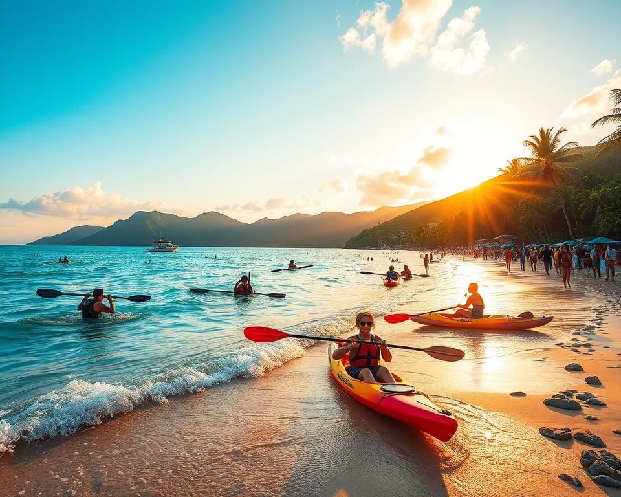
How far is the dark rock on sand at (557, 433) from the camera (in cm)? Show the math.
Opposite edges: (539, 433), (572, 435)
Physical size ≈ 36.7 cm
Size in pixels = √((572 - 539)² + (435 - 433)²) = 33 px
Focal length ≈ 340 px
Distance = focal length × physical size / size in pixels = 340 × 36.7 / 33 = 378.1 cm
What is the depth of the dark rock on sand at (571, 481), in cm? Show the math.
Opposite edges: (557, 476), (582, 485)
Physical size ≈ 24.7 cm
Size in pixels = √((582 - 557)² + (485 - 476)²) = 27 px
Distance = focal length × physical size / size in pixels = 340 × 24.7 / 27 = 311.0 cm
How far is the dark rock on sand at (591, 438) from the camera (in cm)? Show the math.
Opposite edges: (572, 434), (606, 445)
Physical size ≈ 37.1 cm
Size in pixels = √((606 - 572)² + (445 - 434)²) = 36 px
Distance = focal length × physical size / size in pixels = 340 × 37.1 / 36 = 350.4 cm
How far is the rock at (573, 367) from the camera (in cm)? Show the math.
Opposite edges: (563, 367), (583, 367)
Physical size ≈ 33.1 cm
Size in pixels = 583 - 563 = 20 px
Distance = focal length × physical size / size in pixels = 340 × 33.1 / 20 = 562.7 cm
